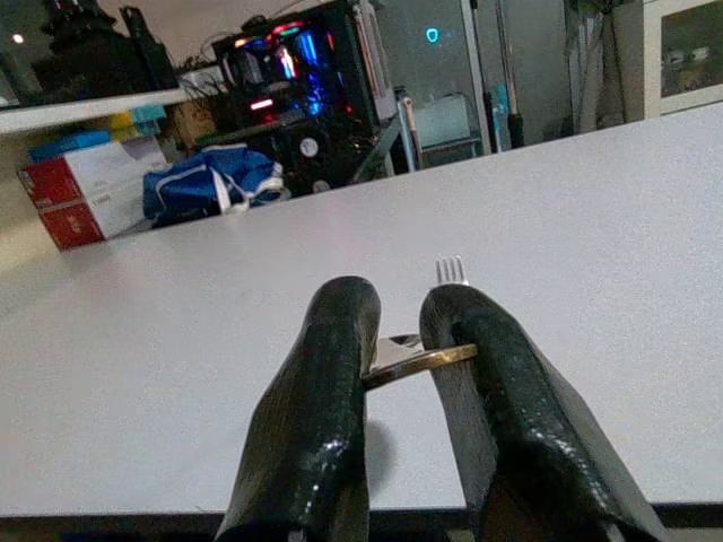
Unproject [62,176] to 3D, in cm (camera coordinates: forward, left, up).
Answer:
(100.0, 65.8, 19.9)

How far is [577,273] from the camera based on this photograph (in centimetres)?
34.9

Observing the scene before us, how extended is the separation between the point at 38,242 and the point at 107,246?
0.242 meters

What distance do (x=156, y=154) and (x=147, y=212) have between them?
254 mm

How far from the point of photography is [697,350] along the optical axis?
244 millimetres

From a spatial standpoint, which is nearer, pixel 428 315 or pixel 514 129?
pixel 428 315

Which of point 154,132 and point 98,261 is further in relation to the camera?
point 154,132

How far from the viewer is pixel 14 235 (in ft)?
3.268

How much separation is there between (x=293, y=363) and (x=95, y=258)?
0.940 m

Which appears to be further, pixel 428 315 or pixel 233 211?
pixel 233 211

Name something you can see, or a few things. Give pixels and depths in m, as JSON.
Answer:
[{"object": "fork", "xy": [452, 268], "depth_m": 0.374}, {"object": "spoon", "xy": [412, 359], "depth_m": 0.075}]

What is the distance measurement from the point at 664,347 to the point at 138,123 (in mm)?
1209

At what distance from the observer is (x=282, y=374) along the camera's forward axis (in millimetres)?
70

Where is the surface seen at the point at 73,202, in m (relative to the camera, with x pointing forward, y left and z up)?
(1.018, 0.644, 0.145)

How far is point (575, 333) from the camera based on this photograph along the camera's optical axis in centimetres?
28.4

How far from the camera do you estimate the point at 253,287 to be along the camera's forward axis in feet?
1.655

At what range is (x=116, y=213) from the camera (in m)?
1.083

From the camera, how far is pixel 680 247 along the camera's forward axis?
1.120 ft
